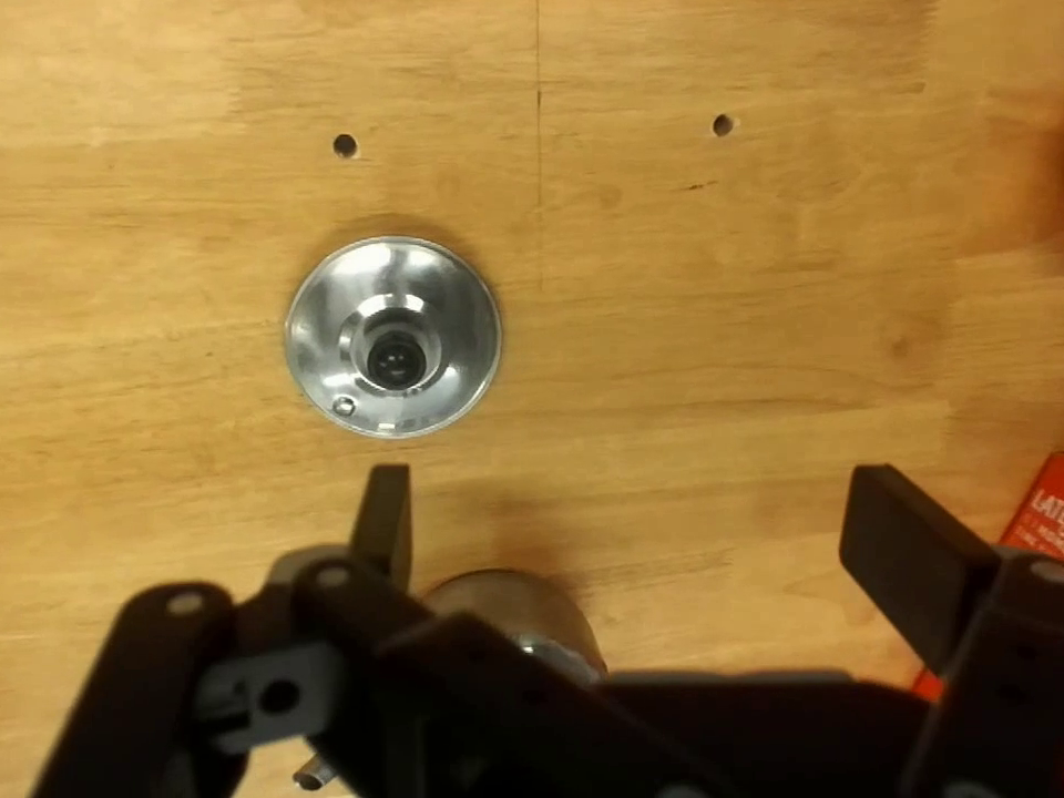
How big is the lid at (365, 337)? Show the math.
Real size: about 9.4 cm
Edge pixels: (285, 337), (501, 337)
Size in pixels = 501 - 285 = 216 px
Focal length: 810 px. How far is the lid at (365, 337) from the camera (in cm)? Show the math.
Distance = focal length * real size / size in pixels = 810 * 9.4 / 216 = 35.2 cm
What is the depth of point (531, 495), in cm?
41.2
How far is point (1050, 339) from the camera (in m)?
0.41
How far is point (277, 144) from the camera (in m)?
0.32
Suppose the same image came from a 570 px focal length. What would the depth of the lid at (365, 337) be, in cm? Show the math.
Distance = focal length * real size / size in pixels = 570 * 9.4 / 216 = 24.8 cm
